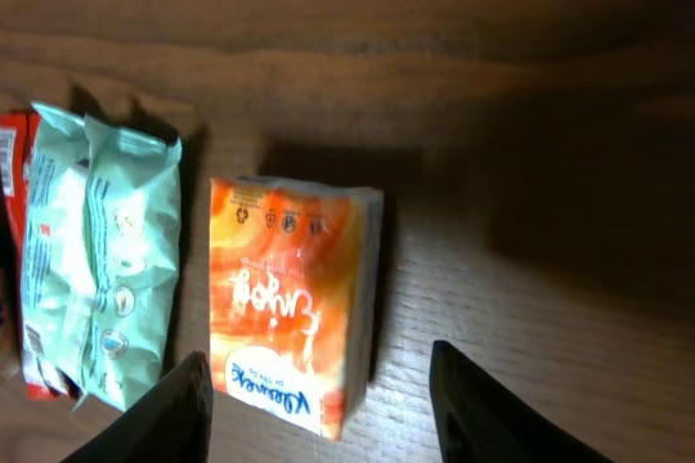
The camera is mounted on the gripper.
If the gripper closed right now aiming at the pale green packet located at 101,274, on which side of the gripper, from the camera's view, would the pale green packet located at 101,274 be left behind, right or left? Left
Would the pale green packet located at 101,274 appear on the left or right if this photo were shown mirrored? Right
